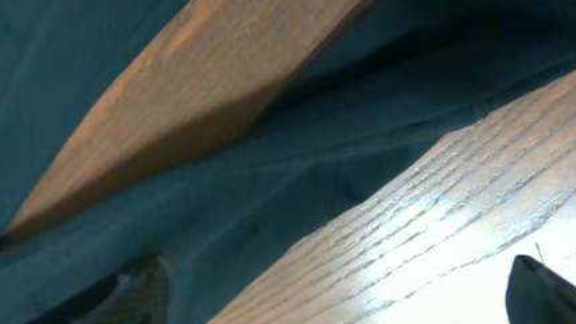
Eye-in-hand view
Subtracting the depth of the spot at (409,141) from that of the spot at (81,219) gives nine centimetres.
As far as I can tell, the spot at (133,27) is twenty-two centimetres from the camera.
Of the spot at (400,84) and the spot at (106,303), nearest the camera position is the spot at (106,303).
The scene depth at the spot at (529,187) is seventeen centimetres.
Looking through the camera, the spot at (354,162) is about twenty centimetres away.
Measured point to point, the spot at (400,84) and the spot at (133,27) are fourteen centimetres apart.
